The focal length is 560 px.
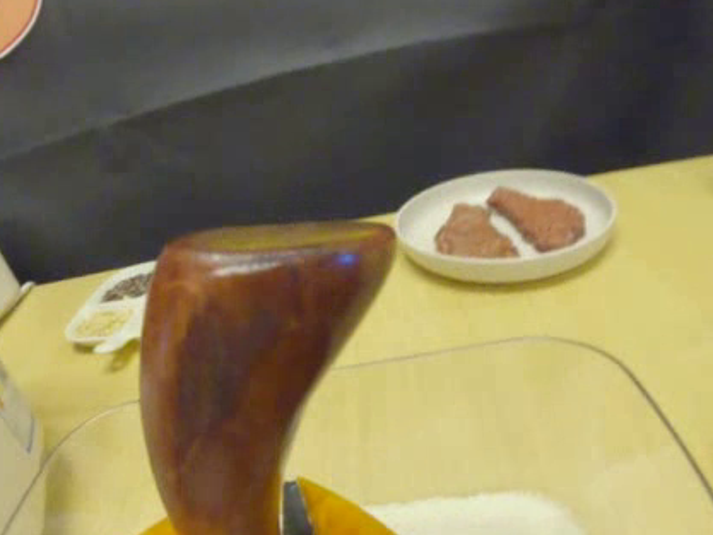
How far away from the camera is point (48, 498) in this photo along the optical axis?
0.27m

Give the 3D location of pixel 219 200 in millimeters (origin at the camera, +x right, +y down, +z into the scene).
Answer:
(-173, -98, 684)

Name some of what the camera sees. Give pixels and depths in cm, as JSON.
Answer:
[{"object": "wooden spoon", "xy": [241, 371], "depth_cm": 7.1}]

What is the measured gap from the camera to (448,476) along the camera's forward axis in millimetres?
260

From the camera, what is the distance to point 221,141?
2.145ft

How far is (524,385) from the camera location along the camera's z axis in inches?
12.39

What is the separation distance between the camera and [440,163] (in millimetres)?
697

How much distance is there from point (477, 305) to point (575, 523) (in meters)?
0.22

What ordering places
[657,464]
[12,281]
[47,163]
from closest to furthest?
[657,464] → [12,281] → [47,163]

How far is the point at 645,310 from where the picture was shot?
356 millimetres

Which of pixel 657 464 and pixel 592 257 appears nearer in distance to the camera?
pixel 657 464

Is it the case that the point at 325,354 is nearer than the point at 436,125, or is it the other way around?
the point at 325,354

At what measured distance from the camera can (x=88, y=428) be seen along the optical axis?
342mm

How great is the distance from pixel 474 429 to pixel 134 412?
0.765 ft

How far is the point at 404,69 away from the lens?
2.103 ft

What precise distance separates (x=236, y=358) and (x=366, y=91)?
0.64 metres

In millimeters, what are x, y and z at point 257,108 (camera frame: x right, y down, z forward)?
(-116, -223, 642)

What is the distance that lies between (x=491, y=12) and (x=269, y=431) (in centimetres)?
69.6
